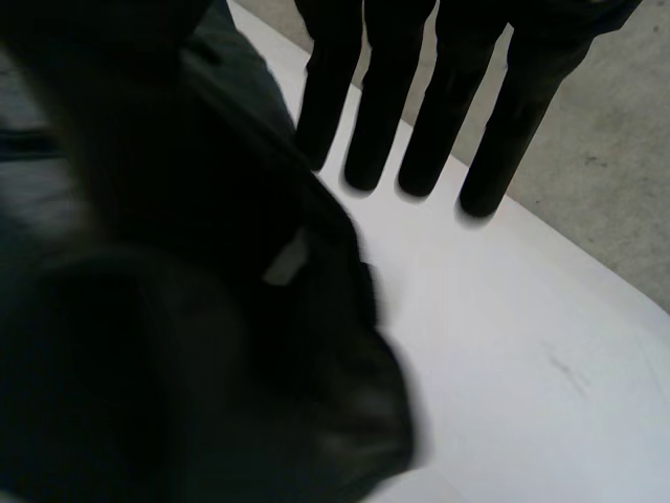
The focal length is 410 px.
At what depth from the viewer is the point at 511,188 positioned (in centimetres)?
63.1

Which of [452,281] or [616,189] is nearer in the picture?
[452,281]

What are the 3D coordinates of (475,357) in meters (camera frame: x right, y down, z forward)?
(0.088, 0.067, 0.250)

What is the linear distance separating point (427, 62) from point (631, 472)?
552 mm

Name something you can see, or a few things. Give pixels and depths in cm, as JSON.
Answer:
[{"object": "bare table", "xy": [523, 346], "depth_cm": 29.1}]

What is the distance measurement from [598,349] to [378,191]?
23.5 cm

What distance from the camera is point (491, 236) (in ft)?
1.430

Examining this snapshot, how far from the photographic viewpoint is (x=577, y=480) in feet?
0.699

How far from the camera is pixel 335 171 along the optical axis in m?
0.356

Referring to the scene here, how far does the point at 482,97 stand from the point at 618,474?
1.666 ft

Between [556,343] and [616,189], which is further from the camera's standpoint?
[616,189]

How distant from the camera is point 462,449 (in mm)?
190

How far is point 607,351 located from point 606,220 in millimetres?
313

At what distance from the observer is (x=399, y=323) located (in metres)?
0.238

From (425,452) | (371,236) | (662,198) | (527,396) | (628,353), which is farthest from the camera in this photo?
(662,198)

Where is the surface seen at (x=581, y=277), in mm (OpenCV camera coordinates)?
(305, 35, 500)

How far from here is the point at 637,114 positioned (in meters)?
0.537

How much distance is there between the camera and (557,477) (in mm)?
208
